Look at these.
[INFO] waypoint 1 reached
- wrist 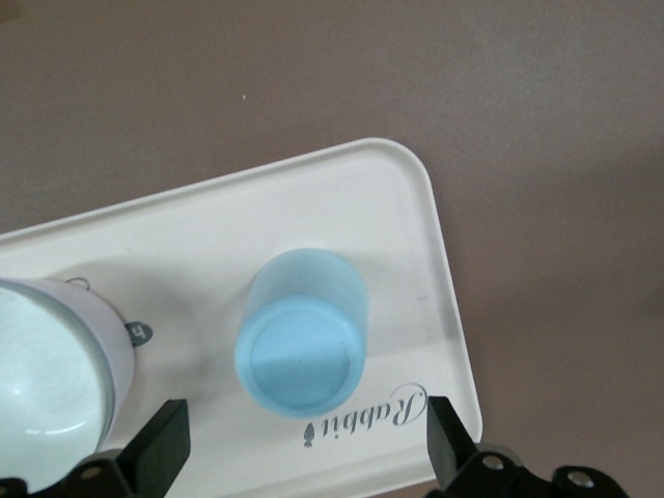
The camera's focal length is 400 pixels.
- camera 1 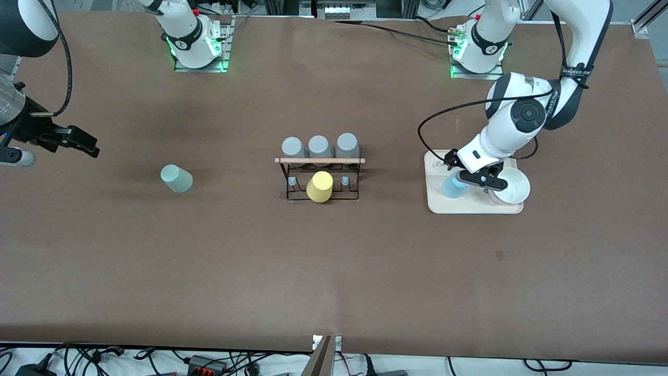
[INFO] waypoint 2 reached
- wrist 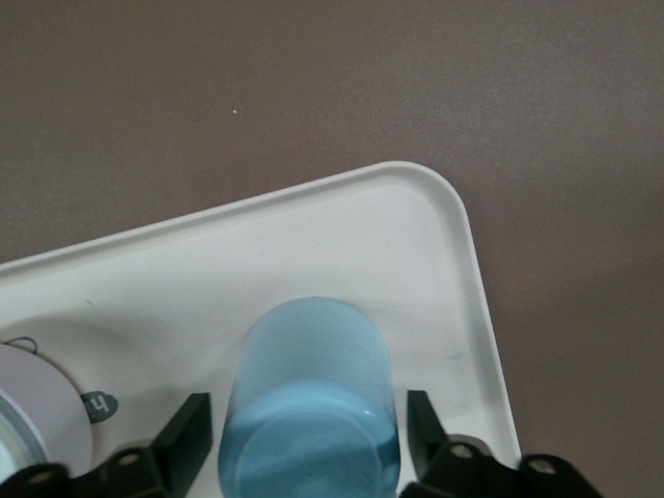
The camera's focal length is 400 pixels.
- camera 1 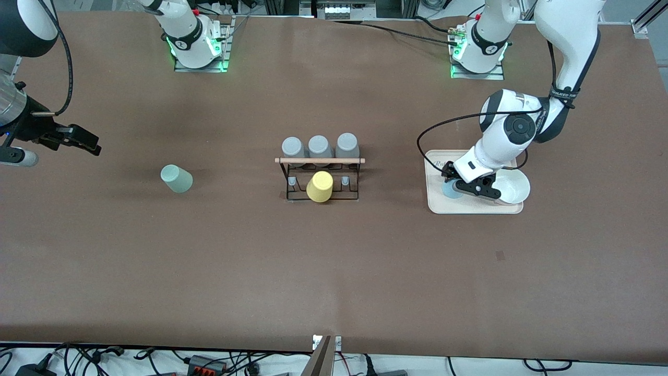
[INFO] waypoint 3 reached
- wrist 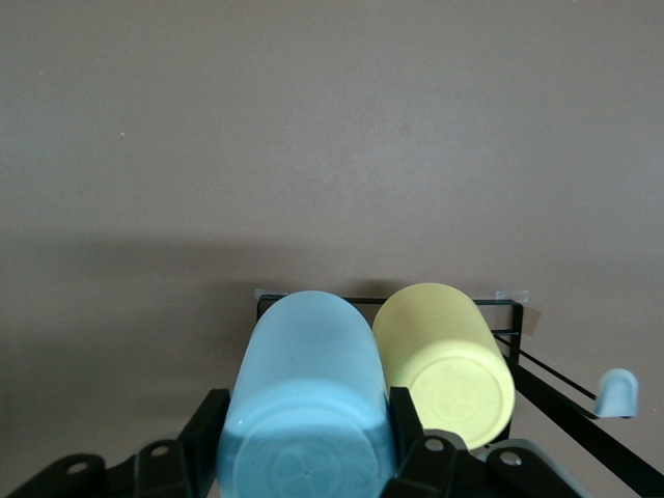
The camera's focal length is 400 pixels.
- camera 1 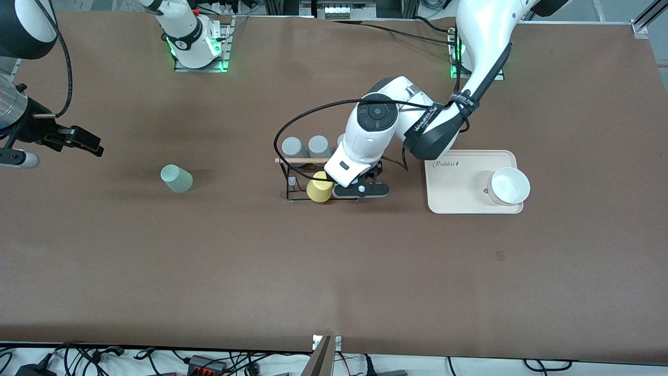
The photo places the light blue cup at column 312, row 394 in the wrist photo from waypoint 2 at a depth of 118 mm.
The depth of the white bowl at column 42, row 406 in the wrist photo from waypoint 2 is 160 mm.
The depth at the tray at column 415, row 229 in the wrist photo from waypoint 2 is 195 mm.
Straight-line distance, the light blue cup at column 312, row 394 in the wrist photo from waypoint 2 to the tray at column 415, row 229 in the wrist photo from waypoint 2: 104 mm.
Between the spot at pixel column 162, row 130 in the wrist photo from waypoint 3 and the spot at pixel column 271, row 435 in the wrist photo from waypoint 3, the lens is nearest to the spot at pixel column 271, row 435 in the wrist photo from waypoint 3.
